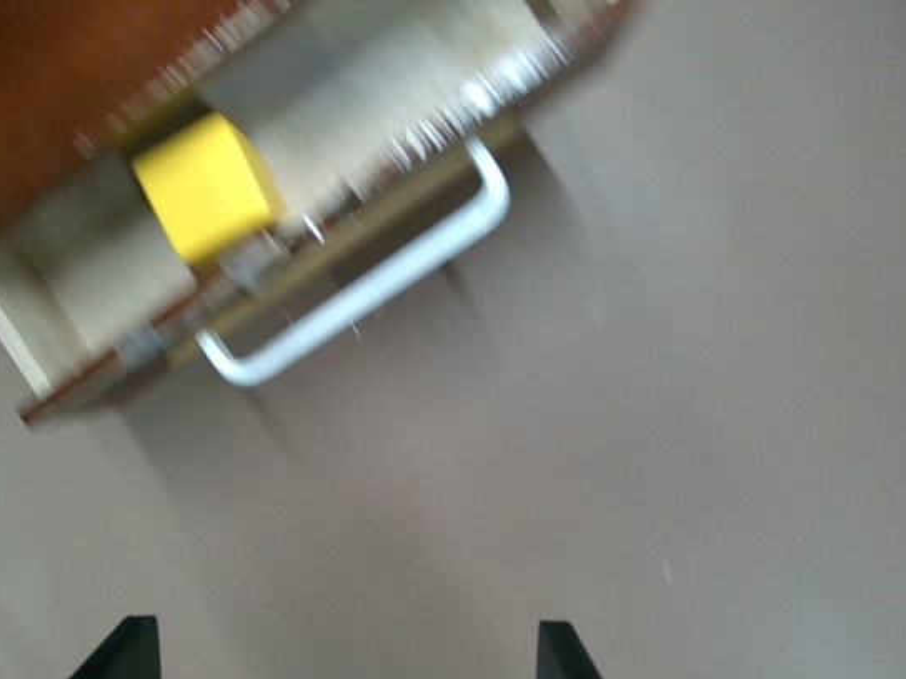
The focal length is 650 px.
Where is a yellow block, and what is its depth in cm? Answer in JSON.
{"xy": [205, 182], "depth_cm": 29.3}
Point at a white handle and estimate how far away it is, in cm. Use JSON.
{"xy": [472, 220], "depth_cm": 30.1}
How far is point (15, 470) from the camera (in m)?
0.50
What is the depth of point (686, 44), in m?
0.42
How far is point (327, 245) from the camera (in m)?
0.30
